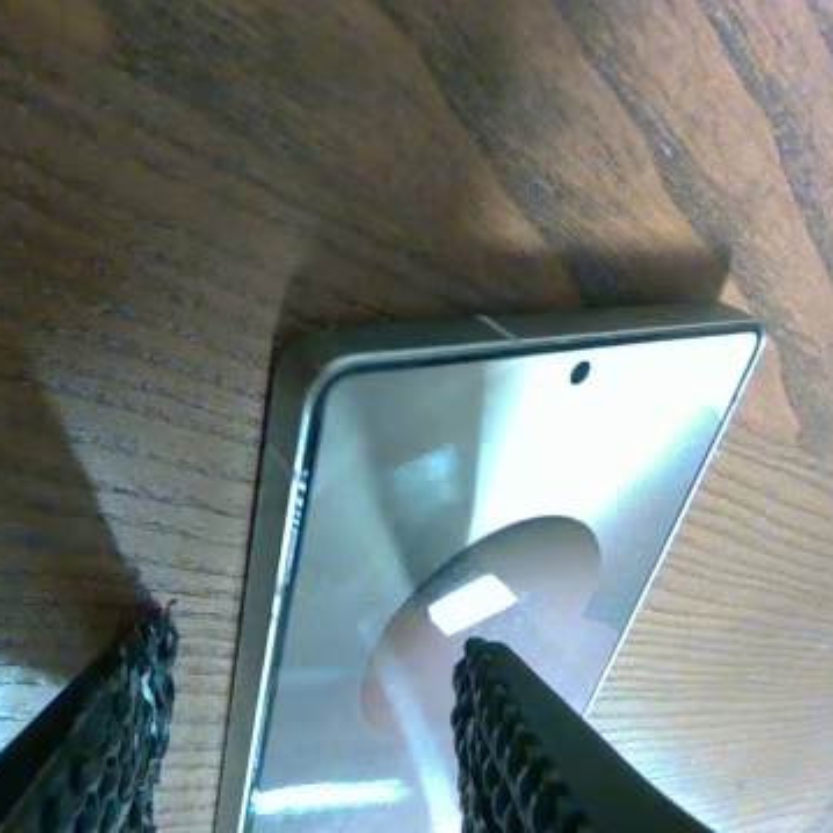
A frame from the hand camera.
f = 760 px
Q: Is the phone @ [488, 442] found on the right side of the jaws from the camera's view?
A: Yep.
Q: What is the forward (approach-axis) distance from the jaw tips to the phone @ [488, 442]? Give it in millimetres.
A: 12 mm or so.
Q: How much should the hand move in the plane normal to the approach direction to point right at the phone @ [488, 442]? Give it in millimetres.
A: It's 21 mm to the right and 28 mm up in the gripper's frame.
